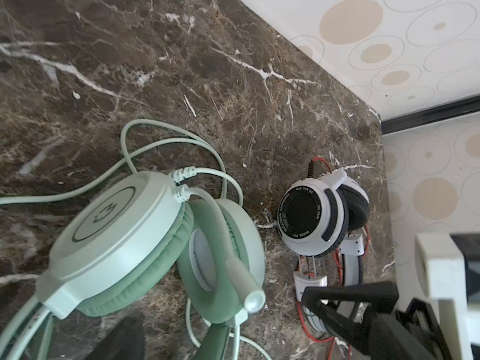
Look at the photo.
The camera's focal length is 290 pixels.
**What distance is the white headset near (302, 215) from the robot's fingertips? (Unit: inches) Just the number.**
11.3

